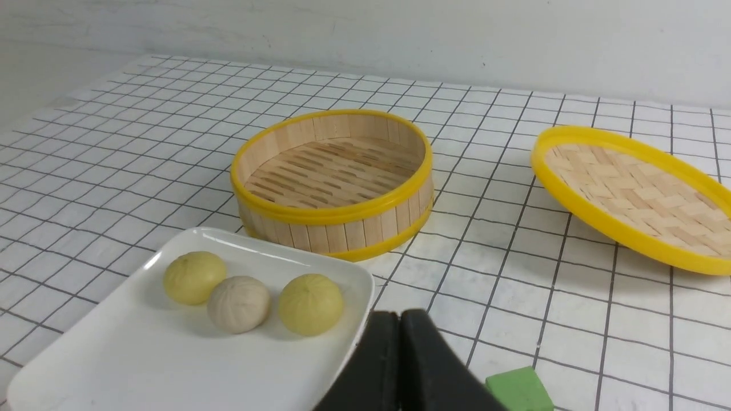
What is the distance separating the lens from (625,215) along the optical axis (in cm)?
49.9

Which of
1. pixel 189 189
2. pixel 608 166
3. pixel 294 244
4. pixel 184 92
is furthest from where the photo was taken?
pixel 184 92

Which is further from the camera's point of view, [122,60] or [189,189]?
[122,60]

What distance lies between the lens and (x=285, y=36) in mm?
948

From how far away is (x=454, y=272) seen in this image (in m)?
0.498

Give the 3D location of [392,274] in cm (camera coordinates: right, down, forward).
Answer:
(1.5, 5.8, 50.4)

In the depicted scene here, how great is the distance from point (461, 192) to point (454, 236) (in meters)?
0.083

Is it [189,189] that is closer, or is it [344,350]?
[344,350]

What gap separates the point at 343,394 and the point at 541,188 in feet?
1.828

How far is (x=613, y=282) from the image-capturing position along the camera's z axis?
0.472 metres

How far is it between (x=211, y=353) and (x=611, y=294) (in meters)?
0.352

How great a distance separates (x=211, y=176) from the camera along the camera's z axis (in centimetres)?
68.3

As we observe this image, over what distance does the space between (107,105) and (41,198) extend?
29.4 centimetres

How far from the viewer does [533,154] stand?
1.682 feet

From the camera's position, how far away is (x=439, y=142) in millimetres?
708

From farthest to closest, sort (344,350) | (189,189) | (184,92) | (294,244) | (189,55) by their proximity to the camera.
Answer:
1. (189,55)
2. (184,92)
3. (189,189)
4. (294,244)
5. (344,350)

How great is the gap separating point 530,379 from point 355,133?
0.404 metres

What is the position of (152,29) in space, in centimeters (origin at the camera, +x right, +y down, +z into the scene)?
(-46.4, -38.3, 107.7)

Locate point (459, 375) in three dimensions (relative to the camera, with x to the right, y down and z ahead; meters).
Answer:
(0.014, 0.027, 0.086)

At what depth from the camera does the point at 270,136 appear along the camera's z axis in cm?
63.6

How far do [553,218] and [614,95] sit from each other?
0.316 m

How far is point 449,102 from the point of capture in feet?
2.631

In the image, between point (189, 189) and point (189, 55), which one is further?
point (189, 55)
